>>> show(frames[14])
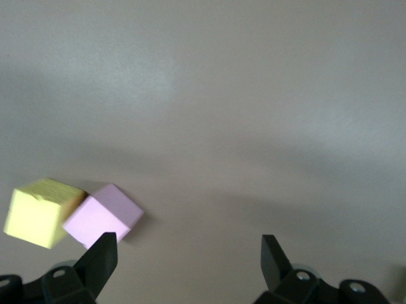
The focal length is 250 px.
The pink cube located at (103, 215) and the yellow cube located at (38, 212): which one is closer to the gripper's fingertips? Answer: The pink cube
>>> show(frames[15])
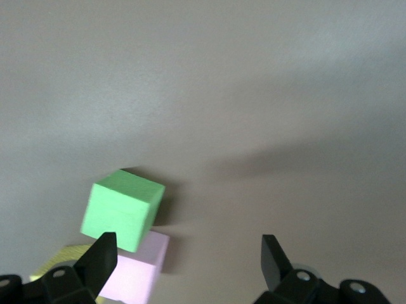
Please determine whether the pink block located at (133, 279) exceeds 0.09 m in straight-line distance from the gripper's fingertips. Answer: Yes
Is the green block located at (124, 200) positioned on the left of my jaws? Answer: Yes
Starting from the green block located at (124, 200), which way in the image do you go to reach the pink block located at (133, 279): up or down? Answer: Down
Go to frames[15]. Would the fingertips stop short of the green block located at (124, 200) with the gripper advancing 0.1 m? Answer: No
